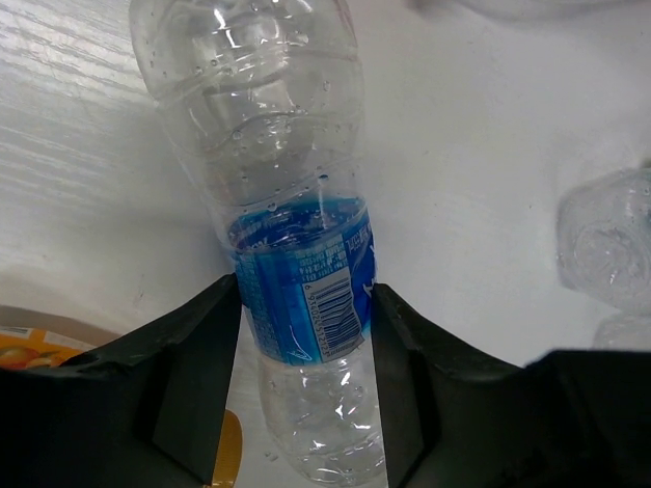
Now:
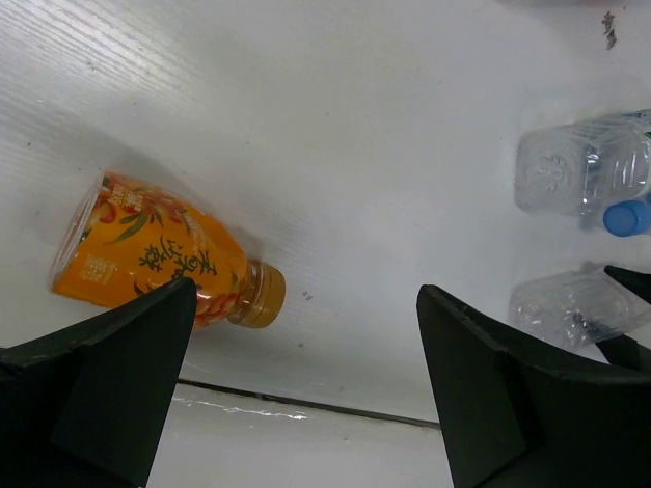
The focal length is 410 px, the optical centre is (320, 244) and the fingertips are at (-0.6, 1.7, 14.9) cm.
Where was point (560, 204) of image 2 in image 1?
[626, 295]
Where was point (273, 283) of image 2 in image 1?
out of view
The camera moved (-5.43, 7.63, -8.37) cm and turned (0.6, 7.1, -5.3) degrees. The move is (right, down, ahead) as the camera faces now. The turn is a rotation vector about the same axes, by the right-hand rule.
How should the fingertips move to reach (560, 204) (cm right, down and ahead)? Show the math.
In image 1: (626, 295)
Lens distortion: small
With the camera's turn undone = (626, 295) rotated by (-0.6, -7.1, 5.3) degrees = (548, 319)
Parallax in y = 319 − 204 = 115 px
Pixels from centre = 319 − 244 = 75 px
Depth = (focal length × move down − pixels from centre × move ahead) ÷ parallax = (410 × 7.63 − 75 × (-8.37)) ÷ 115 = (3128.3 − (-627.75)) ÷ 115 = 3756.05 ÷ 115 = 32.7 cm
Right of the camera ≈ 19.3 cm
Down from the camera ≈ -3.3 cm
Offset = (right, down, depth) − fingertips = (19.3, -3.3, 32.7) − (-0.6, 1.7, 14.9) = (19.9, -5.0, 17.8) cm
Between the fingers? no
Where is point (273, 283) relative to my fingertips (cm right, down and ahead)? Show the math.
In image 1: out of view, so can't triangulate
Estimated depth ≈ 23.6 cm
Right of the camera = (x − centre x) × depth ÷ focal length = (273 − 320) × 23.6 ÷ 410 = -2.7 cm
Down from the camera = (y − centre y) × depth ÷ focal length = (283 − 244) × 23.6 ÷ 410 = 2.2 cm
Offset = (right, down, depth) − fingertips = (-2.7, 2.2, 23.6) − (-0.6, 1.7, 14.9) = (-2.1, 0.5, 8.7) cm
Between the fingers? no
